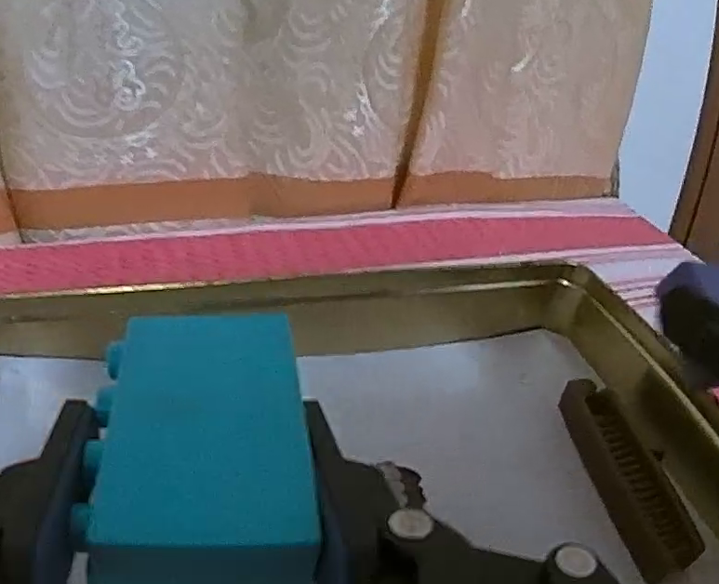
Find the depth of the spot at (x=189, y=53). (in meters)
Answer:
0.293 meters
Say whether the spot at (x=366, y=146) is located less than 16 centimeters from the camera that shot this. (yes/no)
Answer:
no
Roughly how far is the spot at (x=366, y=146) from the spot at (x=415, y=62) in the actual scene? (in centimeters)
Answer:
6.8 centimeters
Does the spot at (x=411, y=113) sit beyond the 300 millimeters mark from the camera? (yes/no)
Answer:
yes
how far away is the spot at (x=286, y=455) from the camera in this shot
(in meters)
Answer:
0.098 meters
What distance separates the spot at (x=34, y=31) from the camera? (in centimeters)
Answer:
25.1 centimeters
